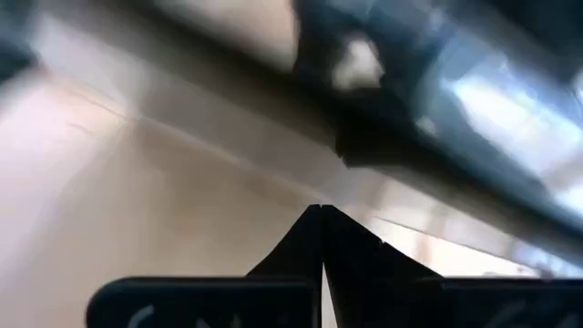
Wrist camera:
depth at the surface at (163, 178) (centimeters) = 14
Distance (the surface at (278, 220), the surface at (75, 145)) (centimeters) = 10
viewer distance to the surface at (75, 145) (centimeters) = 13
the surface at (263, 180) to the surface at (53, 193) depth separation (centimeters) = 4
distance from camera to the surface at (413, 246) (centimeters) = 19
